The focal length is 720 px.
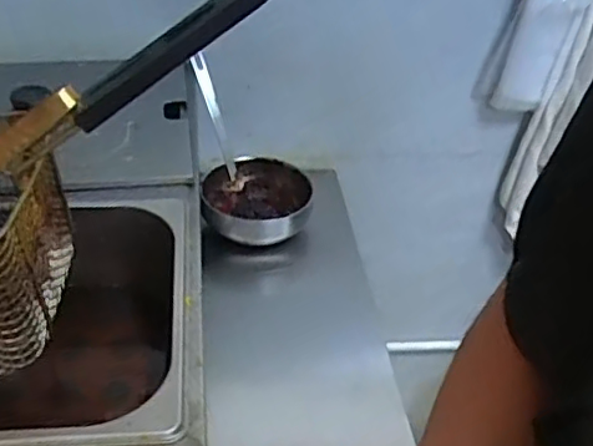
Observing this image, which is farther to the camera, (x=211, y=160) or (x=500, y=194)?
(x=500, y=194)

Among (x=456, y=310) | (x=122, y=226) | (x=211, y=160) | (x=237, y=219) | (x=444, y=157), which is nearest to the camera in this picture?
(x=122, y=226)

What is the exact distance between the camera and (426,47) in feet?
3.113

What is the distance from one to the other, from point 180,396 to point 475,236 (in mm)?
748

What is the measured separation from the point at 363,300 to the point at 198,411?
0.685 meters

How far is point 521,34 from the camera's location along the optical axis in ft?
3.000

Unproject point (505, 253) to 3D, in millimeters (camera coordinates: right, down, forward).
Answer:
(327, 47, 1156)

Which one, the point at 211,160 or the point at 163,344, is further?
the point at 211,160

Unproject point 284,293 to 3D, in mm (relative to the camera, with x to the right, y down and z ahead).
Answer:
(-18, 105, 1078)

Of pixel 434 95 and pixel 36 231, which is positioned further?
pixel 434 95

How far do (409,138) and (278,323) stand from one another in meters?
0.351

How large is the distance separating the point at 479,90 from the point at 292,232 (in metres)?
0.334

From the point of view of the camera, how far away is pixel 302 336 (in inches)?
46.33

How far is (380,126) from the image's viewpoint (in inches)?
39.61

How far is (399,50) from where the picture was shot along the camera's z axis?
37.39 inches

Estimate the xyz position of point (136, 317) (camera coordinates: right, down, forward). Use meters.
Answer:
(-0.158, 0.093, 0.705)

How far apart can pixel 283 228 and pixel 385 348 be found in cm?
46.0

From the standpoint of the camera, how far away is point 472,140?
1044 mm

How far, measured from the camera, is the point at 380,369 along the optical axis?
127.1 cm

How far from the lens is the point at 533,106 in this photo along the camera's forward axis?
968 millimetres

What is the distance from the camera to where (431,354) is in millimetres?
1249

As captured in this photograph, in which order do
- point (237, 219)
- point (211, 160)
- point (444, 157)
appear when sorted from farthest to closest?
point (444, 157) → point (211, 160) → point (237, 219)

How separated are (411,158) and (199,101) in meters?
0.343
